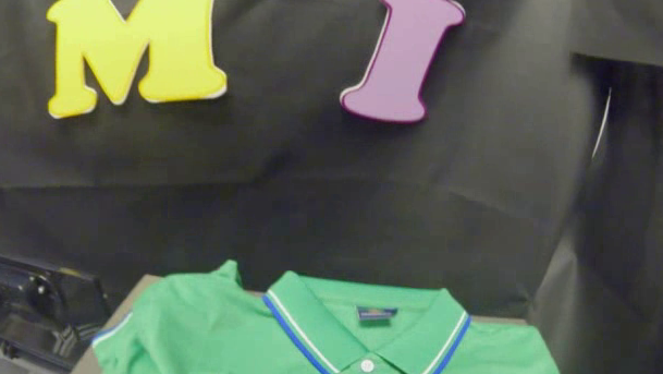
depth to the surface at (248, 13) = 0.469 m
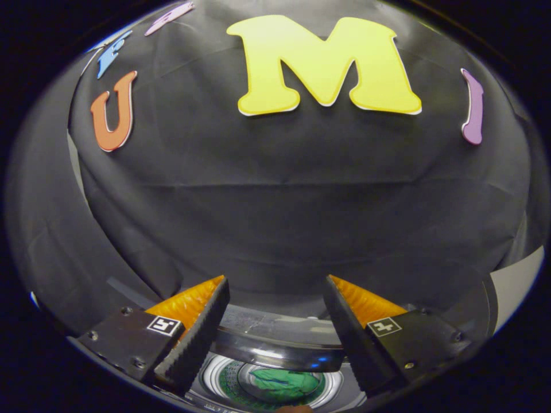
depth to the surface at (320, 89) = 0.226 m
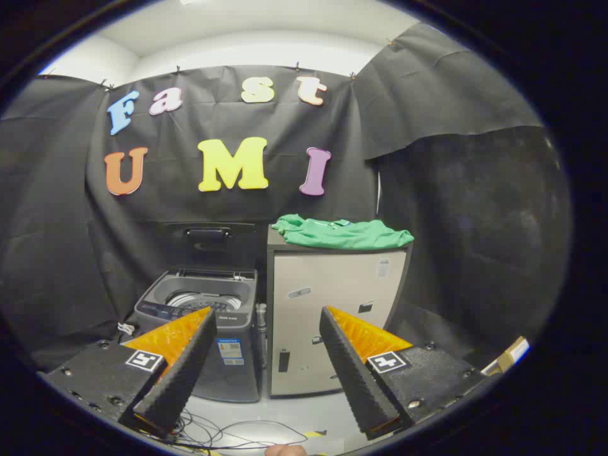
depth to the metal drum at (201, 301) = 0.674 m
